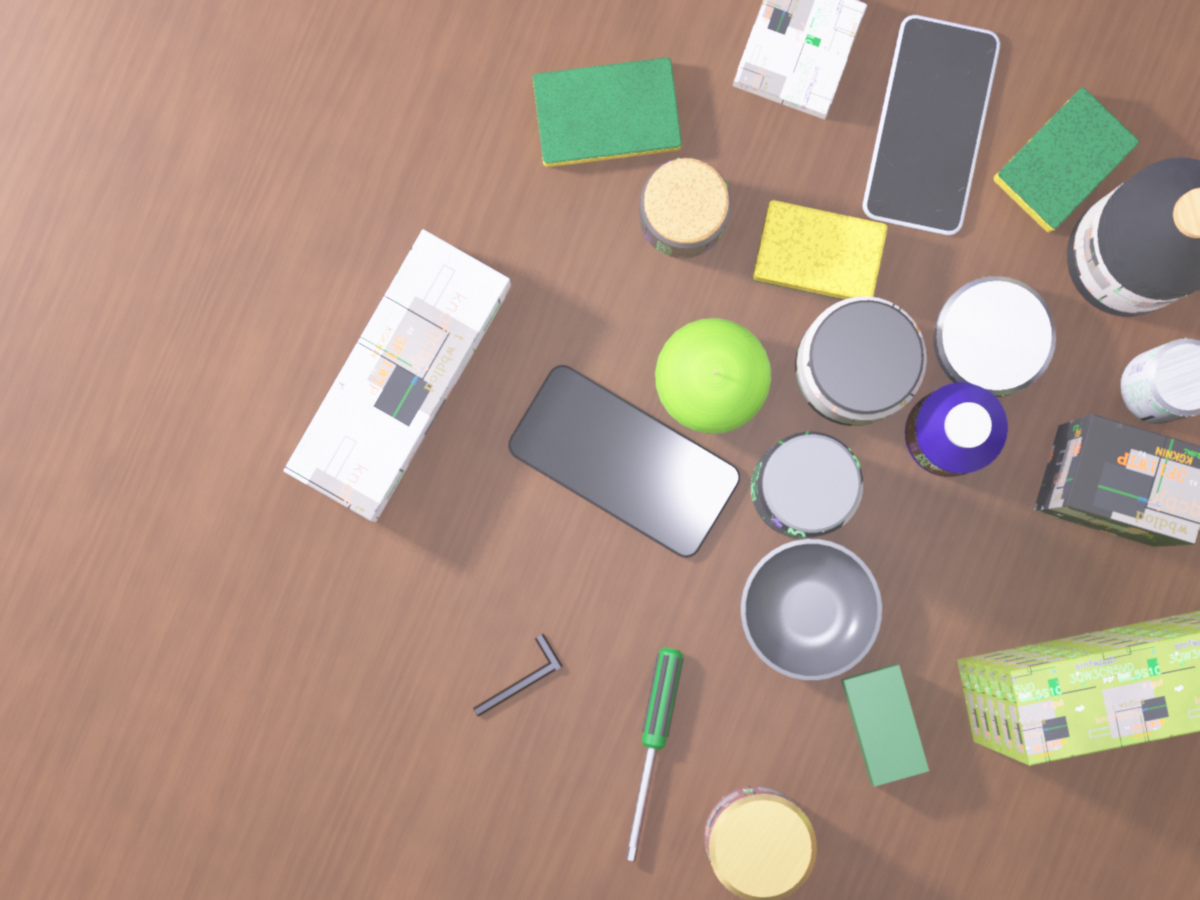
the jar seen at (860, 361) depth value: 2.45 metres.
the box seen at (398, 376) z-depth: 2.51 metres.
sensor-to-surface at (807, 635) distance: 2.57 metres.
